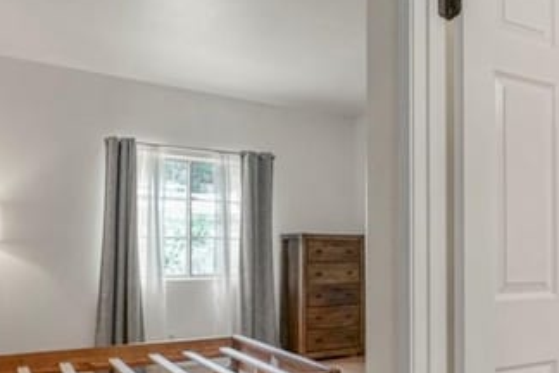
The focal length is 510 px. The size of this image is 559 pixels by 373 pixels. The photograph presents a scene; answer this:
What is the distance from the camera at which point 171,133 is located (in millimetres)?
4980

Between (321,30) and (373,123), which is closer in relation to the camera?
(373,123)

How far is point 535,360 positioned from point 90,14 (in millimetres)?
3330

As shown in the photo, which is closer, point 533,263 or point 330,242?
point 533,263

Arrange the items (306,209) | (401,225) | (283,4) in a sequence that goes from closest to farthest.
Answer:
(401,225)
(283,4)
(306,209)

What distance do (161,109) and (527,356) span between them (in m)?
4.27

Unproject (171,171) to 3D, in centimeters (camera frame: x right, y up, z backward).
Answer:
(-100, 11, -498)

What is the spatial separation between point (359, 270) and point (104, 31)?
318 centimetres

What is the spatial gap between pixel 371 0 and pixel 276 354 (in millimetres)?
2489

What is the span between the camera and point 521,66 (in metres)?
1.33

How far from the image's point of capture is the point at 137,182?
15.5 feet

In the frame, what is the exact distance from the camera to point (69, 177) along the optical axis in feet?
15.0

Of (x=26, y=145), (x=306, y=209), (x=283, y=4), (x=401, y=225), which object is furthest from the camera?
(x=306, y=209)

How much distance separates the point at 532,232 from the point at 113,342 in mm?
3892

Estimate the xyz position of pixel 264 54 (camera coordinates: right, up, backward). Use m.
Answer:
(-0.09, 0.99, -4.08)

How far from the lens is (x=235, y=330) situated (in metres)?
5.00

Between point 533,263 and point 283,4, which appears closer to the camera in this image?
point 533,263

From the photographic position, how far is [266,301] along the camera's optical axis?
5041mm

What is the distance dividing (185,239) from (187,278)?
1.27ft

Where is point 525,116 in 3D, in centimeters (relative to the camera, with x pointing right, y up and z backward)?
(66, 18, -132)

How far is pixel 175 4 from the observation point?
3.34 metres

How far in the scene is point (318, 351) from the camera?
4936 millimetres

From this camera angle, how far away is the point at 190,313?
4.91 metres
